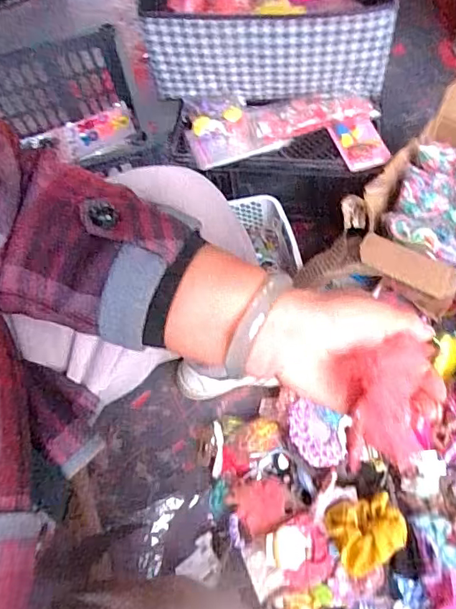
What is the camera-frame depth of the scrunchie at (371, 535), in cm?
57.5
